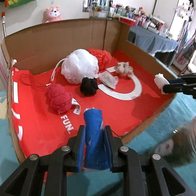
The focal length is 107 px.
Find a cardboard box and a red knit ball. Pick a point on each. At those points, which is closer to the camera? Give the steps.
Cardboard box: at (59, 36), depth ≈ 22.5 cm
Red knit ball: at (59, 97), depth ≈ 19.2 cm
Comparison: 19.2 < 22.5
Closer to the camera: red knit ball
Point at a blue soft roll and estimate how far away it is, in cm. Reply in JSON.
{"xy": [94, 134], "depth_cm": 11.5}
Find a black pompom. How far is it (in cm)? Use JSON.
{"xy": [89, 86], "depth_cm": 21.8}
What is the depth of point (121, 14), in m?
0.95
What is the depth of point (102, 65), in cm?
28.9
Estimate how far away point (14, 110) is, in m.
0.14
